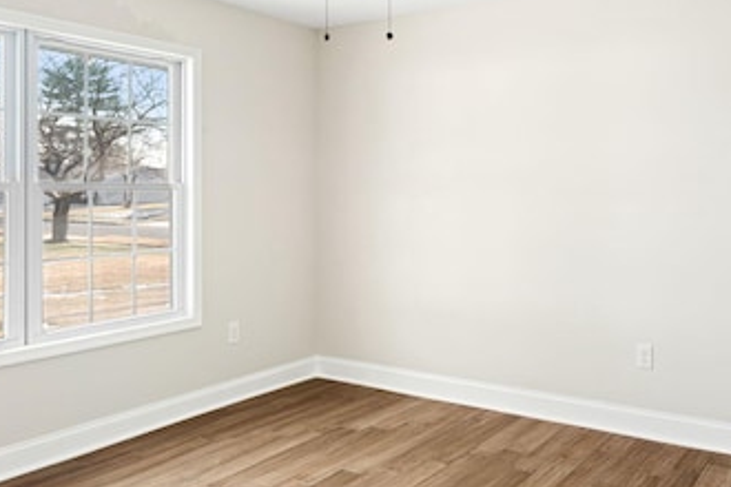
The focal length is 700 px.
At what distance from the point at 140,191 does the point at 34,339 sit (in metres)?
1.02

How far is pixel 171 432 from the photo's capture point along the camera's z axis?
4203 mm

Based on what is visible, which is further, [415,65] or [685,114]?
[415,65]

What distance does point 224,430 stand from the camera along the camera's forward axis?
420 centimetres

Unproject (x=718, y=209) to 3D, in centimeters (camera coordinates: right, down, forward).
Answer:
(192, -19, 360)

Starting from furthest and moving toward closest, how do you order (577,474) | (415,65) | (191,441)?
(415,65) → (191,441) → (577,474)

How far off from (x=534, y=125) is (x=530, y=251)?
0.79 m

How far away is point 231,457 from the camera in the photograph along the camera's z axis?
379 centimetres

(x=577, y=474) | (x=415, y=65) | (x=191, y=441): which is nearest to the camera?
(x=577, y=474)

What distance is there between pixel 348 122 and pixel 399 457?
98.5 inches

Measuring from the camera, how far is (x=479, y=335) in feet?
15.0

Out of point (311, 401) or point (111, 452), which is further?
point (311, 401)

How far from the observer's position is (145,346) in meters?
4.25

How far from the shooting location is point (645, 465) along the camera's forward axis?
3.48 meters

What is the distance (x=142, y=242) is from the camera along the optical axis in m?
4.34

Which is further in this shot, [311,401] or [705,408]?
[311,401]

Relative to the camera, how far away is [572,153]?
4.09 metres

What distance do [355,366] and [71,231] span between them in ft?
7.13

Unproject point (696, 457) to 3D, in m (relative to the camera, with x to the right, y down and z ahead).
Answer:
(1.76, 1.13, 3.57)

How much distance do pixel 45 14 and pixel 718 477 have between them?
4107 millimetres

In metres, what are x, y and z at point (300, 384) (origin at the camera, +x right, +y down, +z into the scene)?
(-0.46, 1.02, 5.18)

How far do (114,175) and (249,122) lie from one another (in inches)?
39.2

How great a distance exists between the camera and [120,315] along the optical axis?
167 inches
